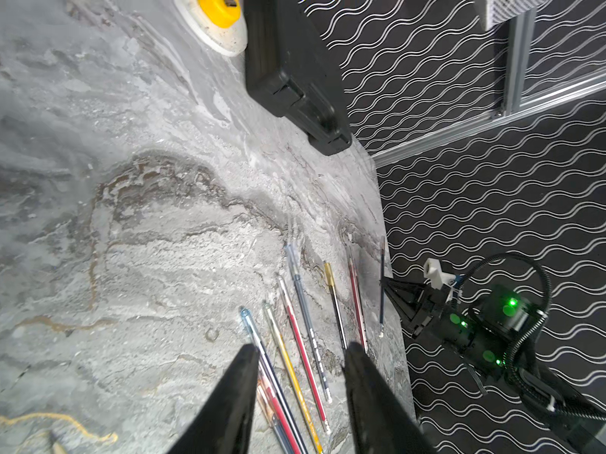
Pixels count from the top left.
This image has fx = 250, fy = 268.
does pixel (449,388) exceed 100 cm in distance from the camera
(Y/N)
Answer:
N
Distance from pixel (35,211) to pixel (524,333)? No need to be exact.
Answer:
Straight line: 56 cm.
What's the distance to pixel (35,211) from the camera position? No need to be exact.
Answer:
Somewhere near 15 cm.
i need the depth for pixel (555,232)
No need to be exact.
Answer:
Somewhere near 61 cm.
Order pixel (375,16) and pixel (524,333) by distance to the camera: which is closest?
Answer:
Pixel (524,333) is closer to the camera.
